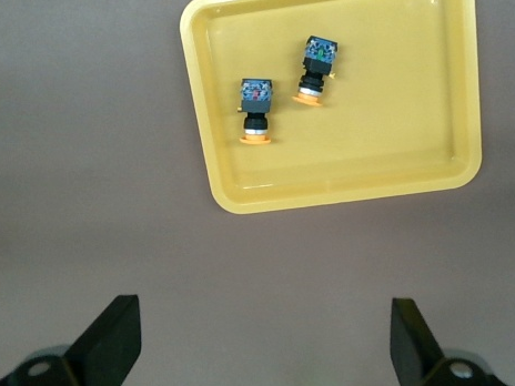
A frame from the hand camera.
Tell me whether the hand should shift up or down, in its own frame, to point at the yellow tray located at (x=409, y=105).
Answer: Up
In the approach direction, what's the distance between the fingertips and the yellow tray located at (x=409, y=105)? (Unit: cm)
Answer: 38 cm
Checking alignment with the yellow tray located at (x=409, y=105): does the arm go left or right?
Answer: Right
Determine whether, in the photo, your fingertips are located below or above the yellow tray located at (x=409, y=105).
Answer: Below
